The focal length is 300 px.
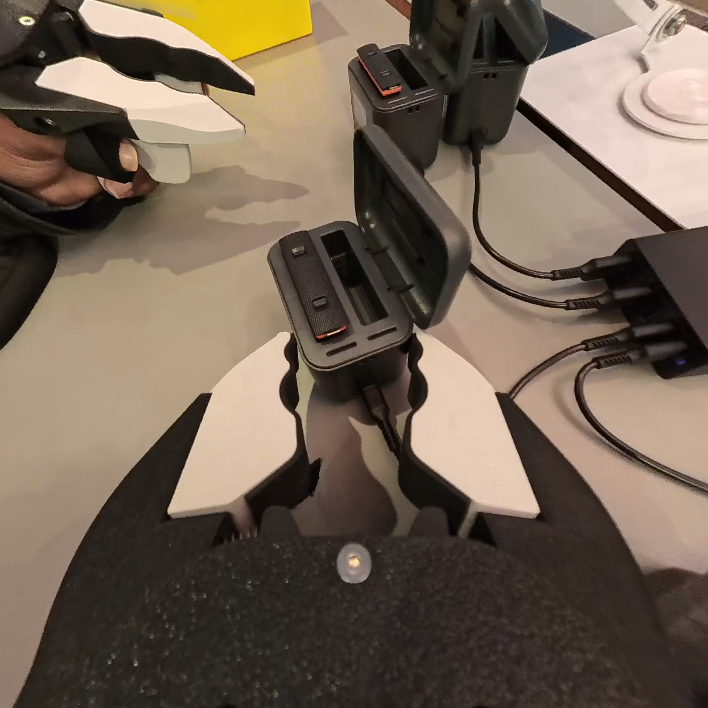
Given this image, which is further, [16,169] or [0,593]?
[16,169]

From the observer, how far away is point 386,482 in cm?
14.2

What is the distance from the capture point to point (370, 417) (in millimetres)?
156

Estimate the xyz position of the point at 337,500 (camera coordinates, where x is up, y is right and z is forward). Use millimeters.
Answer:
(-70, -8, 141)

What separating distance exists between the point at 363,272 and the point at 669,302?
141 mm

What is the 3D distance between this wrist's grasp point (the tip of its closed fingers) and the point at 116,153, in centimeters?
17.1

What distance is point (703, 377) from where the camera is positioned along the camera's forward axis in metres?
0.14

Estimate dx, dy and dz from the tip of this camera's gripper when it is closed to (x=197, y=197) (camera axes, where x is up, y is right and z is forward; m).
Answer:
(0.122, -0.131, 0.105)

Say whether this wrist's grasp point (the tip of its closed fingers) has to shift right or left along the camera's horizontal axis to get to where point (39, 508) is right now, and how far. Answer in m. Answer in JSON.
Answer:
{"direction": "left", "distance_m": 0.166}

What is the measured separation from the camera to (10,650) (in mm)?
132

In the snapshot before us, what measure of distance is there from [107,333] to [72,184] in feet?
0.36

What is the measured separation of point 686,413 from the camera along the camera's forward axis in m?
0.14

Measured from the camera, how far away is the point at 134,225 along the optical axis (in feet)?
0.80

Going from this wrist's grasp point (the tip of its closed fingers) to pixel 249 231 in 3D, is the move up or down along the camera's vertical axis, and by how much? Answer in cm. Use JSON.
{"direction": "up", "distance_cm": 8.4}

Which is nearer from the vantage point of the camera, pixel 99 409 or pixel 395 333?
pixel 395 333

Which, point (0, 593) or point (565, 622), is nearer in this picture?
point (565, 622)

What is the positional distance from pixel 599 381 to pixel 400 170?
0.458 feet

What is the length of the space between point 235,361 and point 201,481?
12.2 centimetres

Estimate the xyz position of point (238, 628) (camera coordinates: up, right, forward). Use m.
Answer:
(-0.039, -0.017, 0.043)

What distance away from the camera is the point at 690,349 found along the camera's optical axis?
131mm

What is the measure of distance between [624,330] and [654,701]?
14.7 centimetres

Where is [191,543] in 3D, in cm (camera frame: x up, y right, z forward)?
(-3.5, -3.0, 5.5)

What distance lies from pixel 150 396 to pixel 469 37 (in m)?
0.28

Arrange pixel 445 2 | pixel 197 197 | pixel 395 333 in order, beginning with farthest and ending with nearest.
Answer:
pixel 197 197 → pixel 445 2 → pixel 395 333

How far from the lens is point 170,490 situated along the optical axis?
6.4 cm

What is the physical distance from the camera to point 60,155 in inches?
7.37

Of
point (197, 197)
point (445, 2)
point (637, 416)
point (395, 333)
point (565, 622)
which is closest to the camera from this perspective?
point (565, 622)
